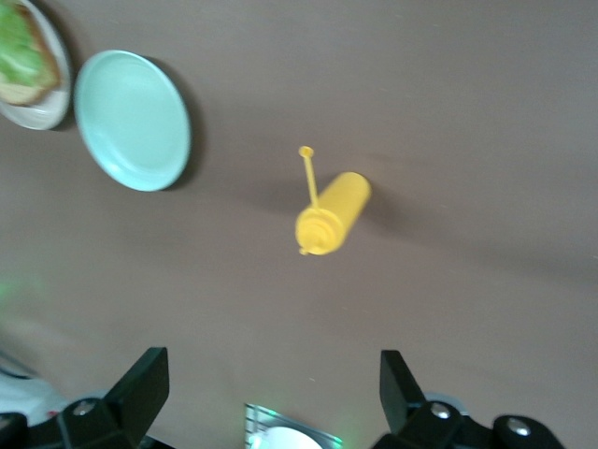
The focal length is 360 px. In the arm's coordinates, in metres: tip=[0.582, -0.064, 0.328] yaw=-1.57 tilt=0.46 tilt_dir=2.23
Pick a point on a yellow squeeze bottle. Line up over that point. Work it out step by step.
Yellow squeeze bottle: pixel (322, 226)
Where the gripper would land: (384, 180)
Gap right in the picture: about -0.034 m
Gap up in the picture: about -0.011 m
Picture right, in the arm's axes = (cos(yaw), sin(yaw)) = (cos(-1.57), sin(-1.57)) = (0.001, -1.000)
Picture up, in the arm's axes = (-sin(yaw), cos(yaw)) = (1.000, 0.001)
Move = gap right * picture right + gap up * picture up = -0.034 * (0.001, -1.000) + (-0.011) * (1.000, 0.001) = (-0.011, 0.034) m
New position = tip + move = (0.582, -0.064) + (-0.011, 0.034) = (0.571, -0.030) m
Distance to move = sqrt((-0.011)^2 + 0.034^2) = 0.036 m
Lined up before moving (within 0.02 m)? 0.036 >= 0.02, so no
